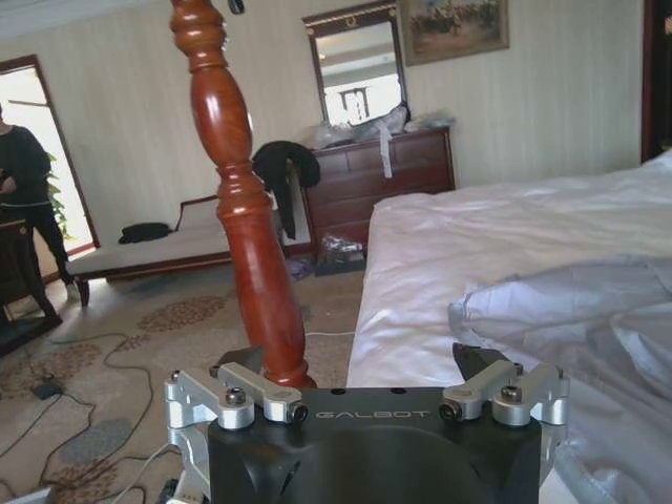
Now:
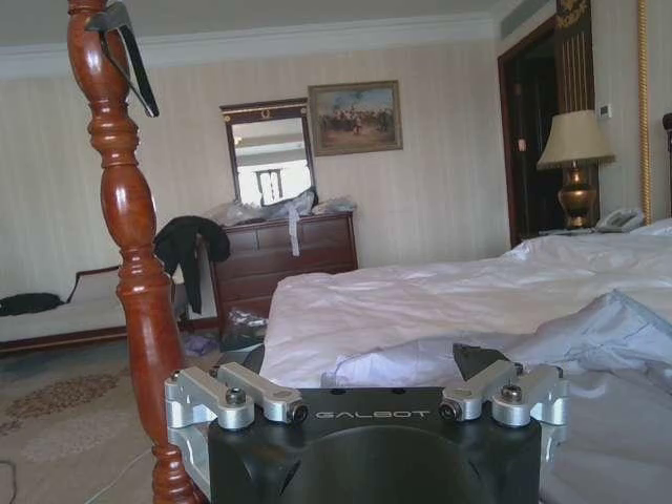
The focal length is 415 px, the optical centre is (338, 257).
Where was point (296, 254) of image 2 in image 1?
[388, 176]
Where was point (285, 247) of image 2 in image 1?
[376, 169]
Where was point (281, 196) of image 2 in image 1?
[369, 116]
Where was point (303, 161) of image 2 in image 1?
[391, 75]
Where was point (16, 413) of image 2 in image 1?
[145, 327]
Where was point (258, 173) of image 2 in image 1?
[343, 94]
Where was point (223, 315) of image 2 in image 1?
[316, 240]
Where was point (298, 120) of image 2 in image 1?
[387, 25]
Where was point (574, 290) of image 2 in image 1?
out of view
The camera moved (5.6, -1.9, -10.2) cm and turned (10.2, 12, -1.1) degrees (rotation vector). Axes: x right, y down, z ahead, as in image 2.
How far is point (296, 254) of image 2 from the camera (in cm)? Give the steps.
In image 1: (388, 176)
Lens distortion: small
With the camera's turn undone = (388, 176) rotated by (-10.2, -12, 1.1) degrees = (301, 251)
Parallax in x = 301 - 296 = 5 px, too small to triangulate
Depth ≈ 327.9 cm
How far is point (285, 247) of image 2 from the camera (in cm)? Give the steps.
In image 1: (376, 169)
Lens distortion: small
With the camera's turn undone = (376, 169) rotated by (-10.2, -12, 1.1) degrees = (290, 244)
Parallax in x = 290 - 285 = 5 px, too small to triangulate
Depth ≈ 329.9 cm
